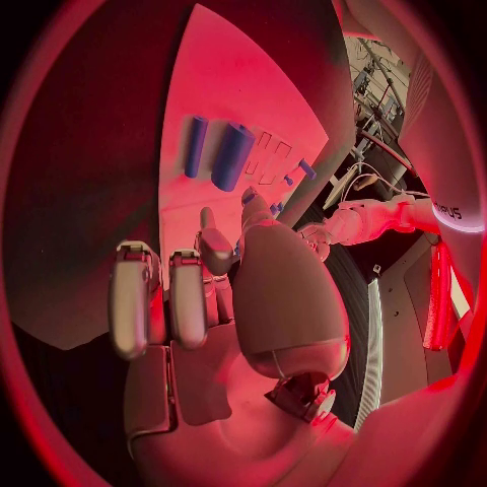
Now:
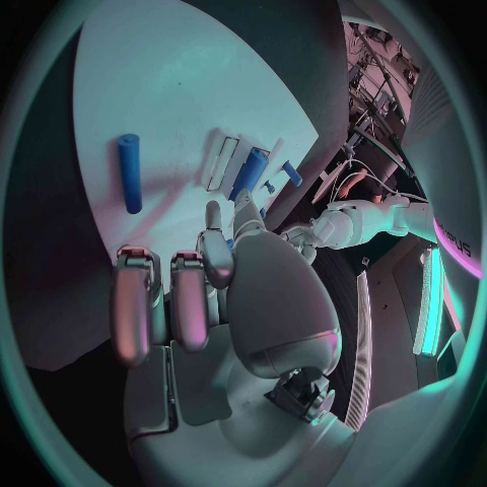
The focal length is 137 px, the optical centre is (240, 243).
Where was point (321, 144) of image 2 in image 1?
[331, 146]
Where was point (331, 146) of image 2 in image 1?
[340, 149]
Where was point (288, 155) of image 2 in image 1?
[304, 154]
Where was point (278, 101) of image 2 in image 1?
[297, 109]
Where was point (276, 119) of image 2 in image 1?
[295, 122]
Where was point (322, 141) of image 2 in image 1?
[332, 144]
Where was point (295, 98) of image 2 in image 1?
[309, 106]
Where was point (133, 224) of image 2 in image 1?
[186, 191]
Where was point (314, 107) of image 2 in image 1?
[324, 113]
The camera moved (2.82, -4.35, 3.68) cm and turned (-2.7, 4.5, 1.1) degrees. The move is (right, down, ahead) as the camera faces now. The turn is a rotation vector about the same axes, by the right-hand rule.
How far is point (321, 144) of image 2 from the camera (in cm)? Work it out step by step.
Match in image 1: (331, 146)
Lens distortion: too large to triangulate
Estimated depth ≈ 31.4 cm
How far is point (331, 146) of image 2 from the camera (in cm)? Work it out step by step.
Match in image 1: (340, 149)
Lens distortion: too large to triangulate
Estimated depth ≈ 39.0 cm
